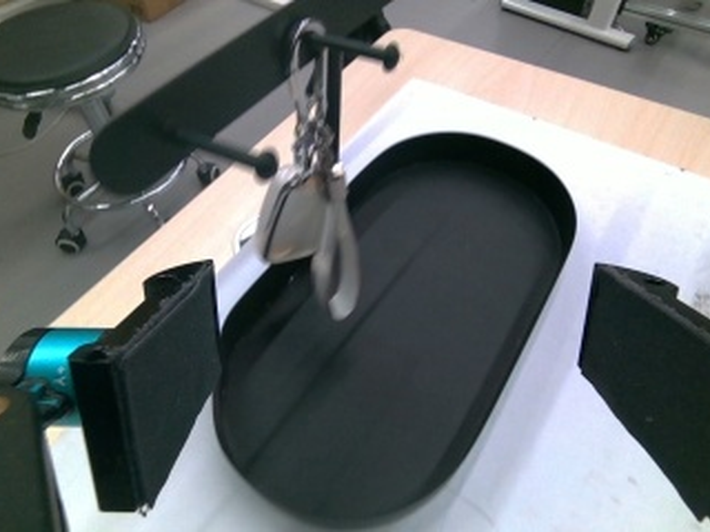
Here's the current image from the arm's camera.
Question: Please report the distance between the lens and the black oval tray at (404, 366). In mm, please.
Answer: 293mm

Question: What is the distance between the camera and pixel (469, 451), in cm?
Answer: 25.3cm

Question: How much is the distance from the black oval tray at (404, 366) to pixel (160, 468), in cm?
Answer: 22.8cm

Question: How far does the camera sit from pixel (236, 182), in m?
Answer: 0.420m

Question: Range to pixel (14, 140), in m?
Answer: 1.406m

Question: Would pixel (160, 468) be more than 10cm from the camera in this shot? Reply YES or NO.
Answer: NO

